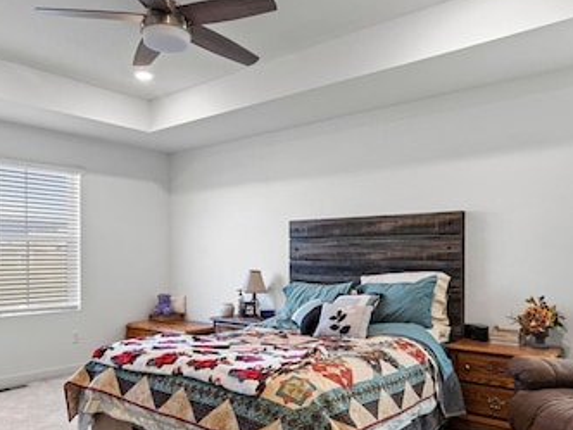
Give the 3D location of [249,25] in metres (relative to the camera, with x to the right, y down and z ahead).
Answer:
(-0.25, -1.29, 3.57)

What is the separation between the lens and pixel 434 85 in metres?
3.87

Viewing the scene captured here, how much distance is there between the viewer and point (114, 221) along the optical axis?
568cm

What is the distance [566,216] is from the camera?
11.4 ft

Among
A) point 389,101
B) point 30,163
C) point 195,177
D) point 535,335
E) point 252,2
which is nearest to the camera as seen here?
point 252,2

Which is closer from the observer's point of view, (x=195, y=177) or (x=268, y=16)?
(x=268, y=16)

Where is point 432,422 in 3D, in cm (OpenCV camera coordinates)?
(93, 132, 302)

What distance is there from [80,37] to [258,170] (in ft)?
6.98

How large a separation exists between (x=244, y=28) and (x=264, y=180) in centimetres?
190

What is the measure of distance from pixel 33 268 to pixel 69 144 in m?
1.35

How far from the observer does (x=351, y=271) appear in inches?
173

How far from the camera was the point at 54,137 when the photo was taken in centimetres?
523

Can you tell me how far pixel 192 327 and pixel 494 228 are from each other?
3.18 meters

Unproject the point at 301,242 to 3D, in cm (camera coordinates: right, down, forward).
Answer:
(14, 28, 481)

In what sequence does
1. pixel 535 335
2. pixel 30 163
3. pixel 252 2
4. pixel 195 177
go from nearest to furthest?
pixel 252 2 < pixel 535 335 < pixel 30 163 < pixel 195 177

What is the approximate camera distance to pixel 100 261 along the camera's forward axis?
18.1 ft

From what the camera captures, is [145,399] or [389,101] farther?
[389,101]

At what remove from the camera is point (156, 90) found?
4.95m

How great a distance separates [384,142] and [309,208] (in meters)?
0.96

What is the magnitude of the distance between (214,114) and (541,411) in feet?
11.5

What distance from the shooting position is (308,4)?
3.31 m

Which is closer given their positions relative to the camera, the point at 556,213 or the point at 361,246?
the point at 556,213

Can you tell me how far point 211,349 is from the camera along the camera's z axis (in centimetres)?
290
